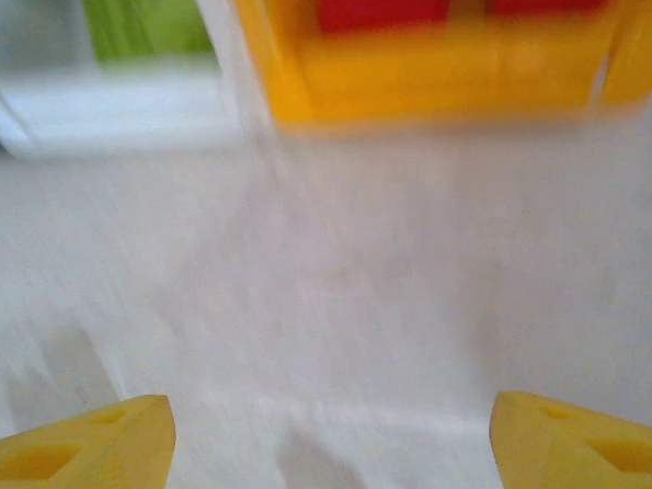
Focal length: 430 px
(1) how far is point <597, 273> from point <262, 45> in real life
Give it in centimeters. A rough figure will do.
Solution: 15 centimeters
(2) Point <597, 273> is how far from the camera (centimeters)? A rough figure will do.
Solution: 17 centimeters
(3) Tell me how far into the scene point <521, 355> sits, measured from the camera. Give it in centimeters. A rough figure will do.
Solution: 18 centimeters
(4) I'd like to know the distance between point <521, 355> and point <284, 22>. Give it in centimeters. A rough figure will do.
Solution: 15 centimeters
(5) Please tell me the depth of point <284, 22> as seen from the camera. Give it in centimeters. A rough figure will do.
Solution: 14 centimeters
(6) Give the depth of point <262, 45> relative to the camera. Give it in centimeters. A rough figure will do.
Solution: 13 centimeters
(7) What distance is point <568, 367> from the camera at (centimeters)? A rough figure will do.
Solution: 17 centimeters
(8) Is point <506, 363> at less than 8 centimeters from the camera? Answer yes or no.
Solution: No
